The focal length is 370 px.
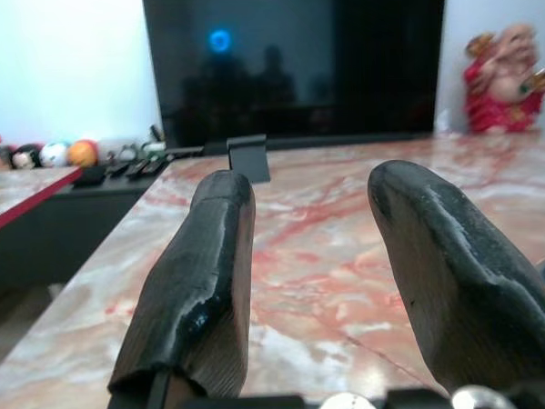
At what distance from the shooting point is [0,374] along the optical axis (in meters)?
0.27

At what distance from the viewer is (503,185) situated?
1.822 ft

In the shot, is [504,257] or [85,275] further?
[85,275]

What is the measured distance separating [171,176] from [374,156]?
0.43 metres

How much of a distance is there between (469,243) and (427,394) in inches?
1.00

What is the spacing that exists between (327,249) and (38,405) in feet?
0.93

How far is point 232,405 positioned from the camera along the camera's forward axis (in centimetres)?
5.5

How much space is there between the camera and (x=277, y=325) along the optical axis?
0.977 feet

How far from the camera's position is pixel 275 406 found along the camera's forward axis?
0.175ft

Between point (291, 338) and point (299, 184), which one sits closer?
point (291, 338)

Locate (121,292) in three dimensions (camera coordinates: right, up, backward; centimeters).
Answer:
(-14.7, -8.6, -36.1)

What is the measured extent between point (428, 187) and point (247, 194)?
0.04 m

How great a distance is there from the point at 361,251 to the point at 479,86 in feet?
4.08

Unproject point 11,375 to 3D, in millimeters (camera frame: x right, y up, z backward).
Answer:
(-189, -124, -271)

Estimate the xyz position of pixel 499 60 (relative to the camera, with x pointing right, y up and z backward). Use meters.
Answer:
(0.814, 0.519, -1.297)

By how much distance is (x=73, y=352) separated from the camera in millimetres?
288

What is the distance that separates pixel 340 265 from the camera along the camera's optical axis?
377 millimetres

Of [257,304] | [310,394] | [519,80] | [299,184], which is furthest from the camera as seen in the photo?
[519,80]

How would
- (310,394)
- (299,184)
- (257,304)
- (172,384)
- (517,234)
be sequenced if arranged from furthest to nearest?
(299,184)
(517,234)
(257,304)
(310,394)
(172,384)

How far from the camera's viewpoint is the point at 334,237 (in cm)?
43.6

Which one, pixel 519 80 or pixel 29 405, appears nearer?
pixel 29 405

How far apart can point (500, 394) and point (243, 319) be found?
46mm

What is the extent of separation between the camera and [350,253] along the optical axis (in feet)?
1.31
